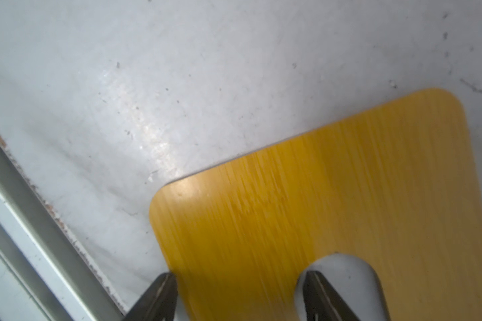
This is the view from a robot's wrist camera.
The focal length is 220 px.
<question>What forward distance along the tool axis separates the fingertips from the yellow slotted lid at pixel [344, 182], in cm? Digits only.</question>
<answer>1.3</answer>
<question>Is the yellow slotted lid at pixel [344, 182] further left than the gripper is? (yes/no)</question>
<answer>no</answer>
